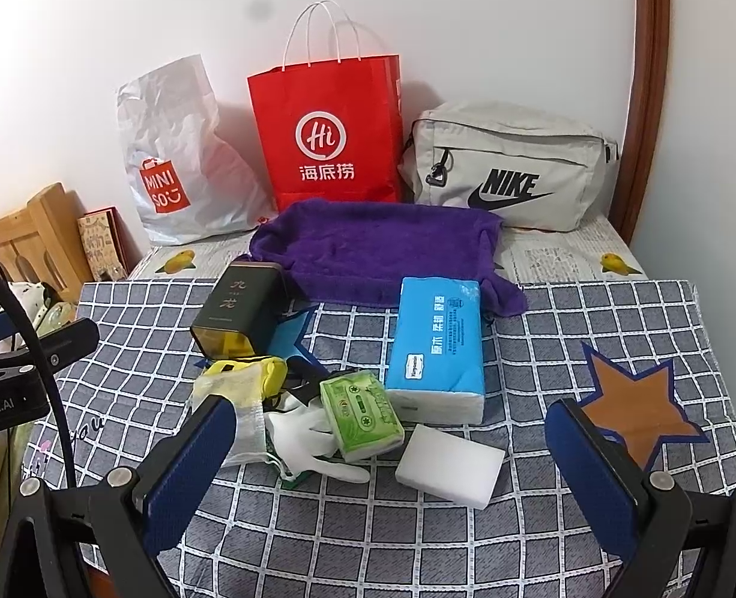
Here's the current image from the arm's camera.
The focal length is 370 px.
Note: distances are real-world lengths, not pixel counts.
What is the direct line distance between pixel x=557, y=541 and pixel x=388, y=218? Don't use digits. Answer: fifty-two centimetres
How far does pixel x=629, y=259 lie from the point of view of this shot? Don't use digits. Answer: fifty centimetres
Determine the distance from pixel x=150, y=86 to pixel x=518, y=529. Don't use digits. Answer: sixty-nine centimetres
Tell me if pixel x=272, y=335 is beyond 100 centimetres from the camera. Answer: no
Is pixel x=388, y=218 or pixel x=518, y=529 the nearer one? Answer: pixel x=518, y=529
